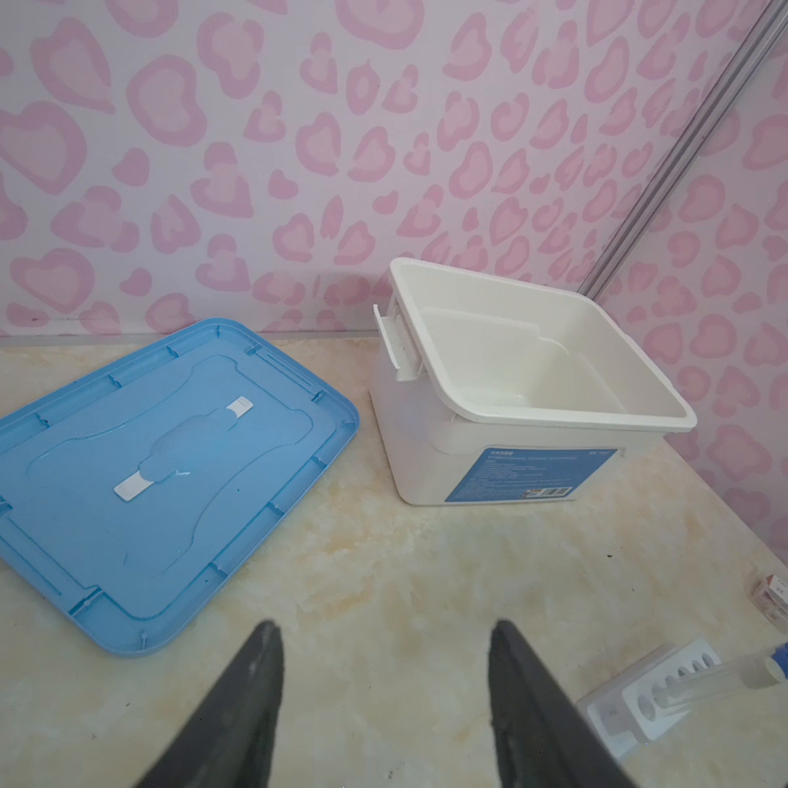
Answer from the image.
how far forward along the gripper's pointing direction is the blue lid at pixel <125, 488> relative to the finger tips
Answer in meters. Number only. 0.261
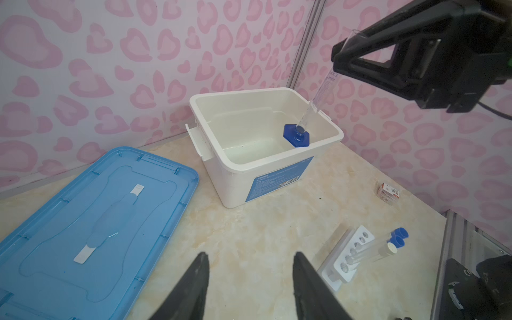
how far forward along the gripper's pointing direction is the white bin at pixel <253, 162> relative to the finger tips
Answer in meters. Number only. 0.217
